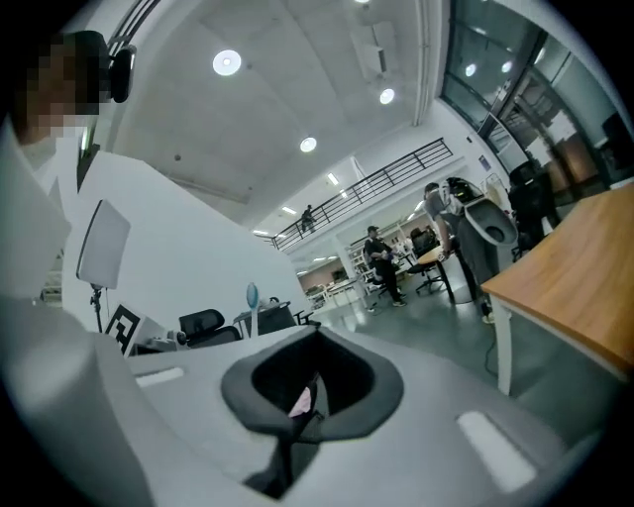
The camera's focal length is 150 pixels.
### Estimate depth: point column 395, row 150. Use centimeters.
442.8 centimeters.

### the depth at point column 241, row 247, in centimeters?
264.1 centimeters.

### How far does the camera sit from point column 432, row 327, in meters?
1.478 meters.

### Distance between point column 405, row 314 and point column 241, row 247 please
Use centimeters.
318.4 centimeters.

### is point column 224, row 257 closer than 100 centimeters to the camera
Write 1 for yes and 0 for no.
0

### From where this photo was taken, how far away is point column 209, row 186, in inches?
195.7 inches.

